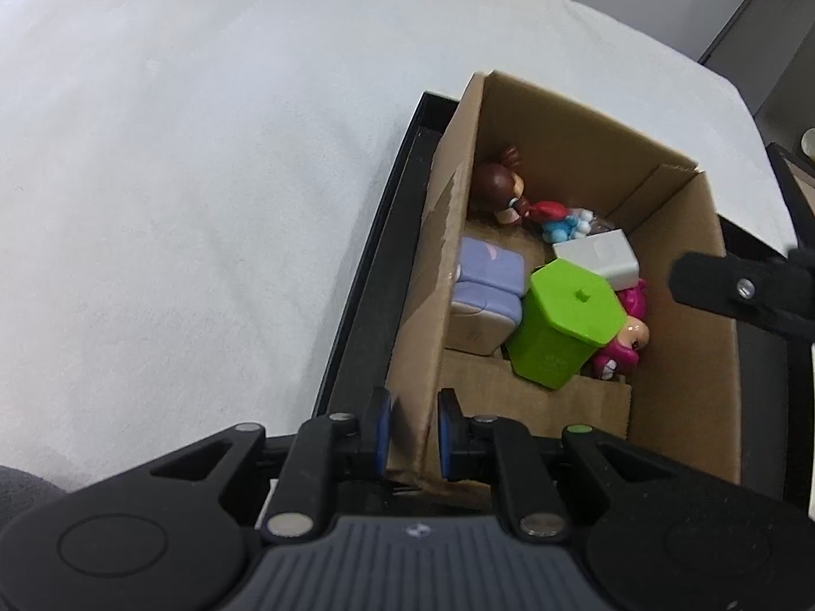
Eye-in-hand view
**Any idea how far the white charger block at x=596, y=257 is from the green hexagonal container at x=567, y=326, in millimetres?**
~64 millimetres

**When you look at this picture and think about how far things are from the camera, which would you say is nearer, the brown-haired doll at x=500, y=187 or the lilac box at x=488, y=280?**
The lilac box

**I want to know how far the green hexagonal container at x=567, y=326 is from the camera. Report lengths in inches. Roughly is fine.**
~7 inches

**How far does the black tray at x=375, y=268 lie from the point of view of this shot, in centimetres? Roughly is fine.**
~24 centimetres

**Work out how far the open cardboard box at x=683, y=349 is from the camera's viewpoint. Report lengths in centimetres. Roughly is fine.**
~20 centimetres

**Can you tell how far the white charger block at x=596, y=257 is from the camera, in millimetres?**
~229 millimetres

